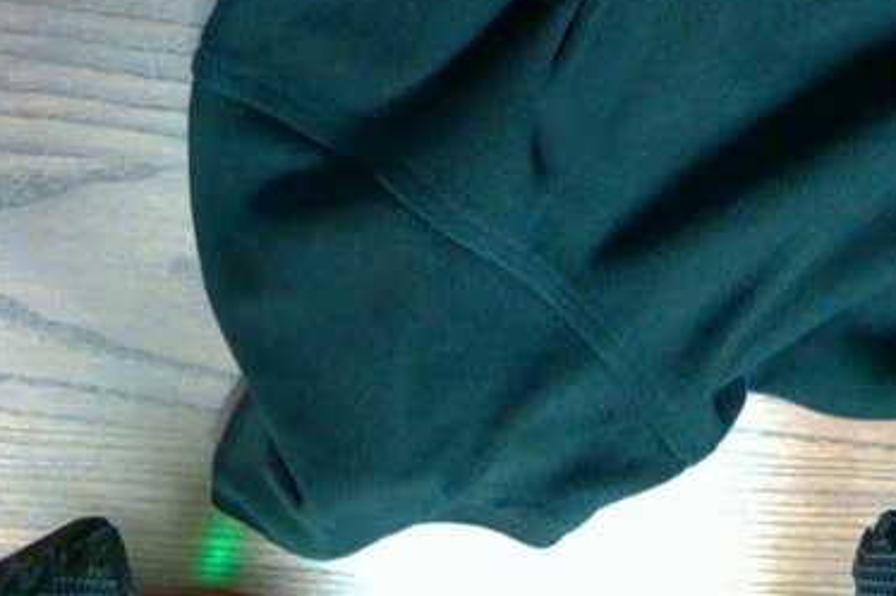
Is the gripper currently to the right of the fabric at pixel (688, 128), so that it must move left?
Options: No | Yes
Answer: No
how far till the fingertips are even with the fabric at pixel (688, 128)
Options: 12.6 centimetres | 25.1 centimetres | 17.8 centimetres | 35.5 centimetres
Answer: 12.6 centimetres
